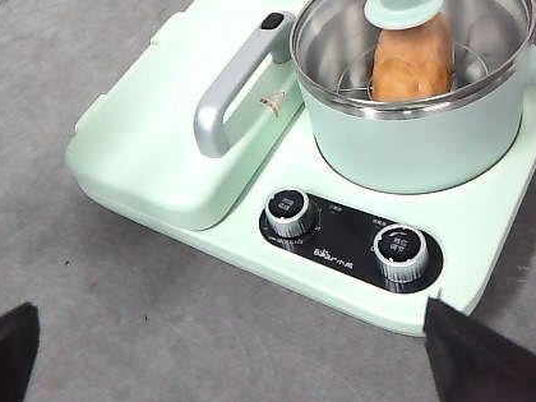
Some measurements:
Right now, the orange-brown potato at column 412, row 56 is 30.1cm from the gripper tips.
